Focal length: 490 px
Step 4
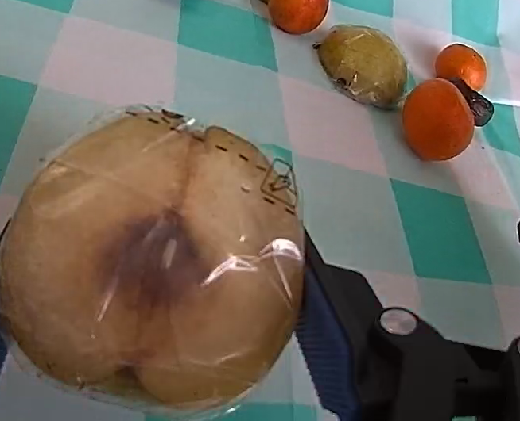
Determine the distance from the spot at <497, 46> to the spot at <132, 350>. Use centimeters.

41.8 centimetres

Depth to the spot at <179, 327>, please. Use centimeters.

9.1 centimetres

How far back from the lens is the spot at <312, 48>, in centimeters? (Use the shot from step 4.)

29.4 centimetres

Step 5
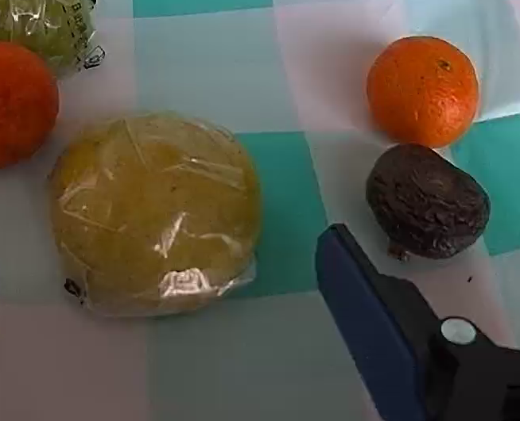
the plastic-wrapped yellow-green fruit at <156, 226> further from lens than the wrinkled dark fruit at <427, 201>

No

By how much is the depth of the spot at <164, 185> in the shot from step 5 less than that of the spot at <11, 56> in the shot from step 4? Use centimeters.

6.7 centimetres

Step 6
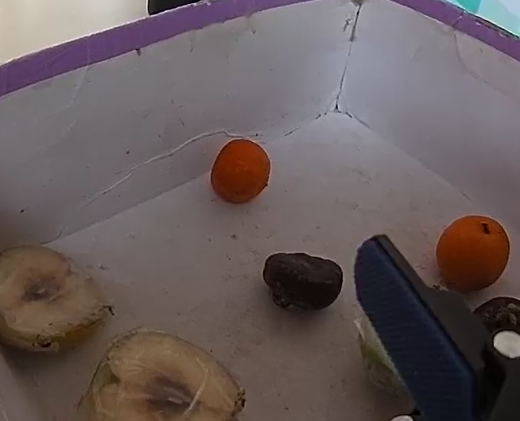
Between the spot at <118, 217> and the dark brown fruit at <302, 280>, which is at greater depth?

The spot at <118, 217>

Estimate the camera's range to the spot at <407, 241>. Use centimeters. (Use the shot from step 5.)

13.7 centimetres

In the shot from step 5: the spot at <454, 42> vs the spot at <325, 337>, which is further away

The spot at <454, 42>

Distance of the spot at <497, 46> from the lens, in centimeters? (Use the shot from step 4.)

38.9 centimetres

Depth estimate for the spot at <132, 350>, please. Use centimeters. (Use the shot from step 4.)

8.9 centimetres

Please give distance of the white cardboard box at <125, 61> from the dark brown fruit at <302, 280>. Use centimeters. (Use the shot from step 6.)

14.3 centimetres

